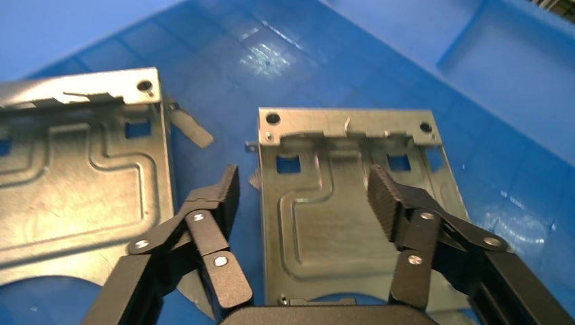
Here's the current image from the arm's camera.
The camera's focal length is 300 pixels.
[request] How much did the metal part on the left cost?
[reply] Can't tell from the photo.
[request] Report the depth value at the spot at (293, 50). Answer in cm.
[reply] 25.7 cm
[request] Judging by depth only, is the spot at (518, 202) nearer to the viewer than the grey stamped plate seen at (353, 203)?
[reply] no
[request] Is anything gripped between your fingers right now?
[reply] No, nothing appears gripped.
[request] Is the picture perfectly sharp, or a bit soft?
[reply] A bit soft.
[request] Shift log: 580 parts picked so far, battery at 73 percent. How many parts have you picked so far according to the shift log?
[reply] The log says 580 parts have been picked so far.
